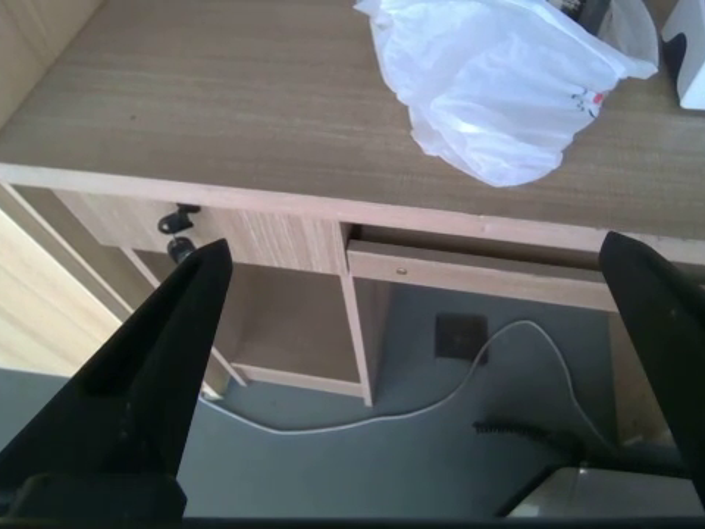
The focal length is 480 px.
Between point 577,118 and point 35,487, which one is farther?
point 577,118

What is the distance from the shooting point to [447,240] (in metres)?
0.46

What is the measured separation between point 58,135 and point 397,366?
2.489 feet

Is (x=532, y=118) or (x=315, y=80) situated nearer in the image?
(x=532, y=118)

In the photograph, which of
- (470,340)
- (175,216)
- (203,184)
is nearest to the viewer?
(203,184)

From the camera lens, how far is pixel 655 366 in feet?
0.34

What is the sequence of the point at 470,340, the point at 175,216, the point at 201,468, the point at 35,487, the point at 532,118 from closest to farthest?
the point at 35,487, the point at 532,118, the point at 175,216, the point at 201,468, the point at 470,340

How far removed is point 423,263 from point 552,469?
65.4cm

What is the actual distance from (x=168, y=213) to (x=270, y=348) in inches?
20.45

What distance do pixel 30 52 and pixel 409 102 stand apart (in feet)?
1.21

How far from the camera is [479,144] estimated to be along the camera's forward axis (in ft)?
1.10

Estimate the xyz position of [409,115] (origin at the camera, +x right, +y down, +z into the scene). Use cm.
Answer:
(5.0, -13.1, 42.6)

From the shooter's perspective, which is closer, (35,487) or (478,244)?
(35,487)

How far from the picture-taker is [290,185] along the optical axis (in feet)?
1.27

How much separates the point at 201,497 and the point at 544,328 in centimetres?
77.7

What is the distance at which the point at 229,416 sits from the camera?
0.98 meters

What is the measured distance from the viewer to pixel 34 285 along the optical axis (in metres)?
0.60

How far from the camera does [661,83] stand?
0.44 meters

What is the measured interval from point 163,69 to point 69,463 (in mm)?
484

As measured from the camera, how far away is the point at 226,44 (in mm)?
495

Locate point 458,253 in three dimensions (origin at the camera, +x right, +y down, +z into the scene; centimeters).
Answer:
(10.3, -1.0, 46.5)

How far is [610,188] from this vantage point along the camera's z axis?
1.223 feet

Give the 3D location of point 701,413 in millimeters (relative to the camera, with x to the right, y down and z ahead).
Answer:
(66, 28, 88)
